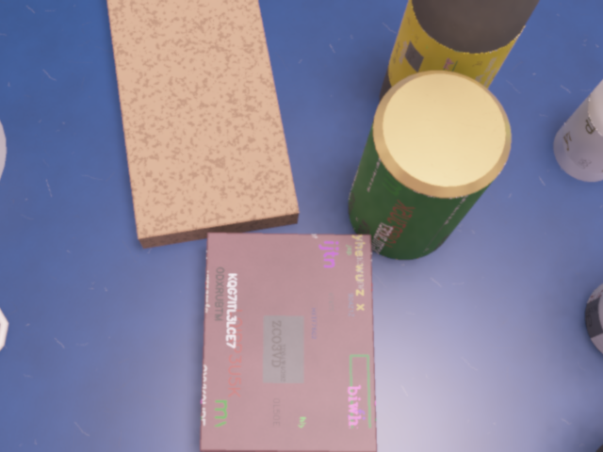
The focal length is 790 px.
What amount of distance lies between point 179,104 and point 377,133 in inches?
6.11

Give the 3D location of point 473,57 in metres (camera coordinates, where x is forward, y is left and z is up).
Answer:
(0.399, -0.086, 0.085)

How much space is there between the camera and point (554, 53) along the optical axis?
53.0 cm

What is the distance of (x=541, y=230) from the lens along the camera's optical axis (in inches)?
19.37

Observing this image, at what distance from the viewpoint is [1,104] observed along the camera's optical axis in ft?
1.639

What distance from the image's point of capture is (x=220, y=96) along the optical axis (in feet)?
1.584

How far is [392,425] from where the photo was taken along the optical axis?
0.452 meters

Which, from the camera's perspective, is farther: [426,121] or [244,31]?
[244,31]

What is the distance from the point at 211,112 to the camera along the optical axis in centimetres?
47.9

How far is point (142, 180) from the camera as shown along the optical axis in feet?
1.522

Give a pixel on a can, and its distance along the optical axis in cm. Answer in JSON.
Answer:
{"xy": [427, 162], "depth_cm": 36.9}

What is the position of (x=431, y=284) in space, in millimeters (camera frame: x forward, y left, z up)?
(478, -78, -35)

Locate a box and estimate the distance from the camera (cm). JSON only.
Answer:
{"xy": [288, 344], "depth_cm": 43.2}

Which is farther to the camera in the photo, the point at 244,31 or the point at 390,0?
the point at 390,0

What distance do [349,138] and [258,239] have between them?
3.94 inches

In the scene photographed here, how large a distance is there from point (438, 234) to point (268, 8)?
0.204 meters

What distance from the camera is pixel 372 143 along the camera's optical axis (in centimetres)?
38.0

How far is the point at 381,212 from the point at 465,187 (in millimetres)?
61
